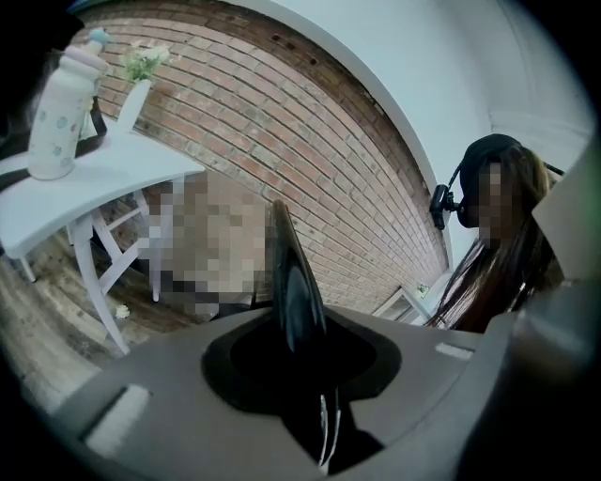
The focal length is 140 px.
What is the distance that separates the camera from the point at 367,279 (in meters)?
1.073

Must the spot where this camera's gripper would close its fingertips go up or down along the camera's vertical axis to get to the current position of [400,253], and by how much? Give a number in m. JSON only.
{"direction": "down", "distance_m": 0.083}

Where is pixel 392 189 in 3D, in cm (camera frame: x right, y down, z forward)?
(54.5, -27.9, 71.8)

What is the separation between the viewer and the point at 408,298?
1.194 metres

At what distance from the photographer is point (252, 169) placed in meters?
0.519

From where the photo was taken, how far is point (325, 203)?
26.26 inches

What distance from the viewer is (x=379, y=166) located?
0.634 metres

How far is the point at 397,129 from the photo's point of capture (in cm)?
51.0

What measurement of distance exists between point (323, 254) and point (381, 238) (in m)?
0.432

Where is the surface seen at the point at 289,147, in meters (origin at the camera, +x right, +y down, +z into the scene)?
(-0.041, -0.358, 0.513)

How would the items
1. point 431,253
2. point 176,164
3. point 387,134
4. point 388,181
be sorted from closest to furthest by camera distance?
1. point 176,164
2. point 387,134
3. point 388,181
4. point 431,253

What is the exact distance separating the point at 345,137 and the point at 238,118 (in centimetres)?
44.4

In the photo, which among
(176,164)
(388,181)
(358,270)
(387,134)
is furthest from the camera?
(358,270)

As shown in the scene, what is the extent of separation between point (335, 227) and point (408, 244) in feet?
2.484

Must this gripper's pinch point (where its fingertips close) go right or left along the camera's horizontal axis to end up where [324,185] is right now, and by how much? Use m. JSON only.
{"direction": "right", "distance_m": 0.105}

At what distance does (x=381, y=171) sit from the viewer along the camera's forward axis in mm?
650

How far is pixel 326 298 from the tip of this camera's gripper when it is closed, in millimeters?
1053

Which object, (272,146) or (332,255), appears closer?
(272,146)

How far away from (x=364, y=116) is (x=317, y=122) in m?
0.240

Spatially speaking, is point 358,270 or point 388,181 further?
point 358,270

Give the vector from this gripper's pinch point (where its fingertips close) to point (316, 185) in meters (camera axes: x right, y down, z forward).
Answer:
(0.069, -0.286, 0.506)

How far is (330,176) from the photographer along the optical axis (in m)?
0.607

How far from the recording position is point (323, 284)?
0.952 meters

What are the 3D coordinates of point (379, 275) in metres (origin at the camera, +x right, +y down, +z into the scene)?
(0.685, 0.334, 1.095)

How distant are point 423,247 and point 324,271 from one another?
1049mm

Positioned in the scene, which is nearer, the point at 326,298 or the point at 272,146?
the point at 272,146

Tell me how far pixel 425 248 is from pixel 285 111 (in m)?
1.600
